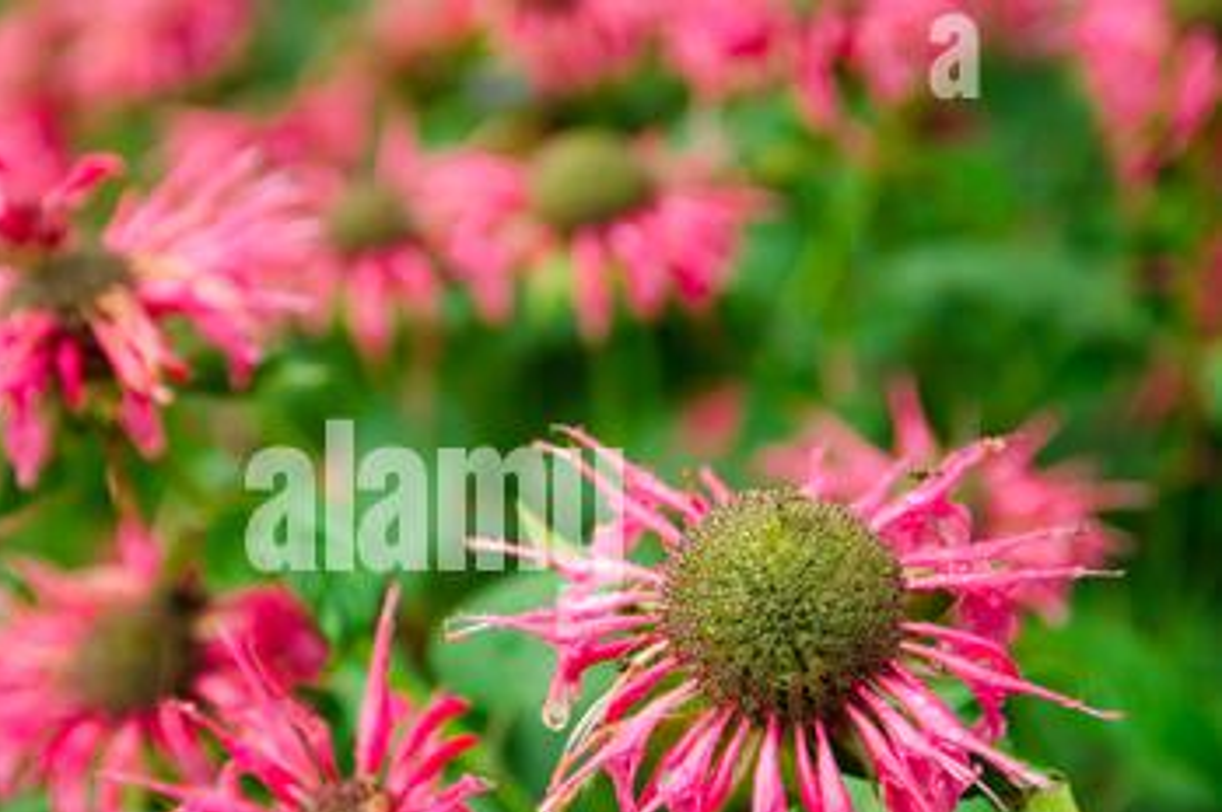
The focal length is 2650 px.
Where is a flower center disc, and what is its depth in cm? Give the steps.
Pixel: (782, 603)
Edge pixels: (667, 579), (898, 628)
Size in the image = √((898 - 667)² + (628 - 579)²) = 236 px
Real size ≈ 2.1 cm
Distance from the camera = focal length · real size / size in the image = 2650 · 2.1 / 236 = 23.6 cm
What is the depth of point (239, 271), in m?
0.289
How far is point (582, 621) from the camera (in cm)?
24.5
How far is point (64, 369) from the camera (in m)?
0.280
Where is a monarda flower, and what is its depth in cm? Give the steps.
Pixel: (779, 659)
Edge pixels: (456, 631), (1087, 708)
Size in the image = √((1087 - 456)² + (708 - 631)²) = 636 px
Real size ≈ 5.7 cm
Distance from the camera = focal length · real size / size in the image = 2650 · 5.7 / 636 = 23.8 cm
